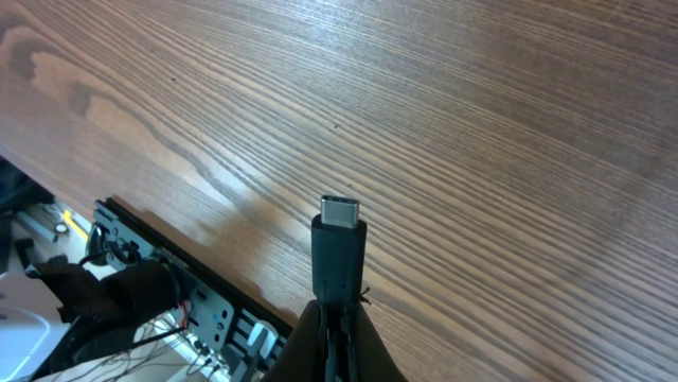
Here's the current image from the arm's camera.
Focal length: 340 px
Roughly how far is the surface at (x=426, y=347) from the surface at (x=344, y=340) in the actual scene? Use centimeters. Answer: About 25.8 centimeters apart.
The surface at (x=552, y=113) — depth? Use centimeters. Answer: Close to 23.7 centimeters.
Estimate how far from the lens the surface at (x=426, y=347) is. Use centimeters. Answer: The camera is 30.6 centimeters from the surface at (x=426, y=347).
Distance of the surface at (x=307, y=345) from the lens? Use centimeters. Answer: About 6.7 centimeters from the camera.
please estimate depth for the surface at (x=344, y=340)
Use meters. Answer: Roughly 0.084 meters.
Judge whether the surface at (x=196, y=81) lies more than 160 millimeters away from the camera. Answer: Yep
